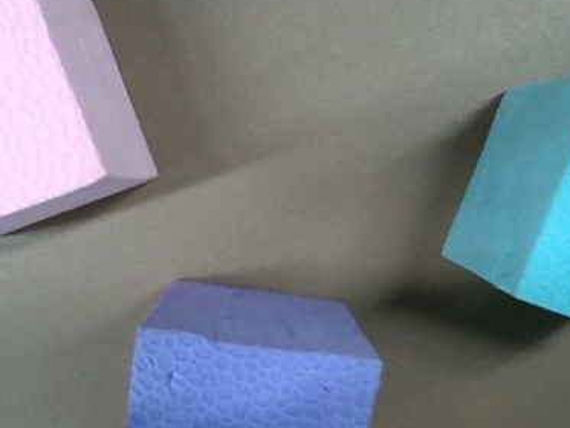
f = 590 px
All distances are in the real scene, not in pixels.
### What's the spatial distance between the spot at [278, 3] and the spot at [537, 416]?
16.7 cm

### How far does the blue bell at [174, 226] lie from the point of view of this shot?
not in frame

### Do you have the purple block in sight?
yes

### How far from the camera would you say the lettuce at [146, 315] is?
can't see any lettuce

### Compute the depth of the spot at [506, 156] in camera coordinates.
17.5 cm

